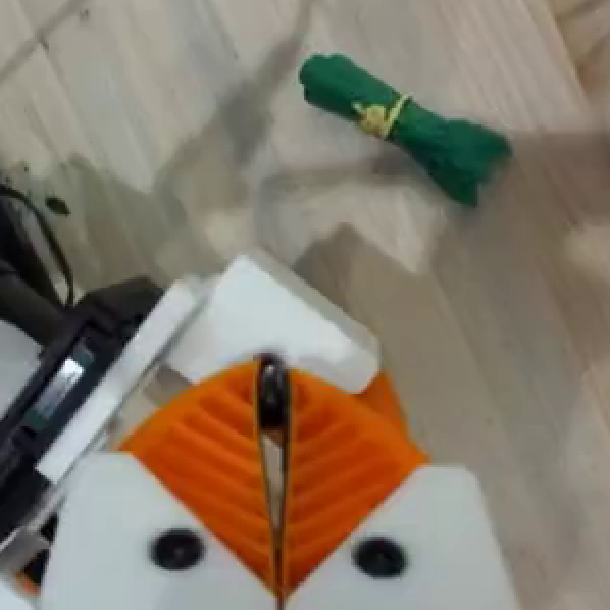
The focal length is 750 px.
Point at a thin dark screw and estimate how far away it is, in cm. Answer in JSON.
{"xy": [272, 398], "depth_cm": 18.1}
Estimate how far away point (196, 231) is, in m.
0.396
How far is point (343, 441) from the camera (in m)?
0.169
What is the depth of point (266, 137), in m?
0.376
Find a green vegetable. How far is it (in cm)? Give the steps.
Pixel: (400, 121)
Edges: (311, 58), (490, 175)
Size in pixels = sqrt((490 - 311)^2 + (175 - 58)^2) = 214 px
Real size: about 9.7 cm
Distance = focal length * real size / size in pixels = 750 * 9.7 / 214 = 34.0 cm
